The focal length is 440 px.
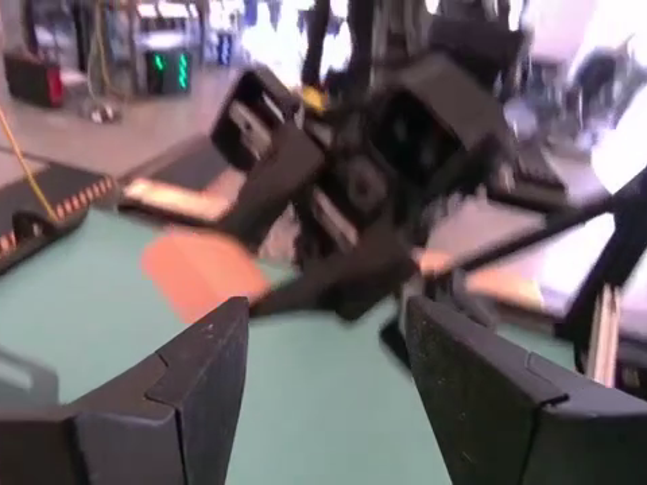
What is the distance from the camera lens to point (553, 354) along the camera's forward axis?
1.947 feet

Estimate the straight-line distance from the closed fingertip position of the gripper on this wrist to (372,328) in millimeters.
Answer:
488

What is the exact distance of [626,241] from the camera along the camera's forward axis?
0.55 metres

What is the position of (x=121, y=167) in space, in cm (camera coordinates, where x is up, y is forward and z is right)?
(50.5, 283.4, -135.9)

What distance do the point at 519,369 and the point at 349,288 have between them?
0.13 meters

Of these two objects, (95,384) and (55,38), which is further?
(55,38)

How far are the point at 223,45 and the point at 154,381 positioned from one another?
5698 mm

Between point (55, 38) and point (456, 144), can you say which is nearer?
point (456, 144)

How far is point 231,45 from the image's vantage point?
16.812 feet

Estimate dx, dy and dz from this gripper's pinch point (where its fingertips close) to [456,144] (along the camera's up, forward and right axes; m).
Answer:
(0.063, 0.088, 0.057)

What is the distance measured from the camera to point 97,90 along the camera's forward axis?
3908mm

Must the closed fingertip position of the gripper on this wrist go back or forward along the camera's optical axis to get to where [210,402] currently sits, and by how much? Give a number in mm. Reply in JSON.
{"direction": "back", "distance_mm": 38}

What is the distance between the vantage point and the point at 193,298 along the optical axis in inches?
5.75

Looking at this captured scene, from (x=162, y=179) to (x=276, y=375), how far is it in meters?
2.58

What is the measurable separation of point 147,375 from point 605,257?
62.5 centimetres

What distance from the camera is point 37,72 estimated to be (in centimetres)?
336.4

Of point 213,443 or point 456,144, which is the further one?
point 456,144

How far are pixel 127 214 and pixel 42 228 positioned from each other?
0.424ft

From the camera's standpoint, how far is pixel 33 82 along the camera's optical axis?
3.41 meters

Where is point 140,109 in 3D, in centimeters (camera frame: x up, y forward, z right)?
(123.7, 393.2, -170.3)

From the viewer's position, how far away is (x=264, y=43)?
5172 mm

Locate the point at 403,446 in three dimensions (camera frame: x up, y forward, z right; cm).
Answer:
(-20.2, 43.6, 7.8)

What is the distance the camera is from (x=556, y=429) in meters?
0.06

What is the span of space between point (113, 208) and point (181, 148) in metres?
2.80

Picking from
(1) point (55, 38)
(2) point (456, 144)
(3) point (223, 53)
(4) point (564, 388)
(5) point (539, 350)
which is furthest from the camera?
(3) point (223, 53)

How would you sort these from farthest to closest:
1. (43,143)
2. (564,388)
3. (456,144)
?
1. (43,143)
2. (456,144)
3. (564,388)

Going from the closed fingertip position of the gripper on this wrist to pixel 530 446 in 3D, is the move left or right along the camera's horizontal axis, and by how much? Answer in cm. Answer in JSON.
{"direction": "right", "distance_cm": 2.8}
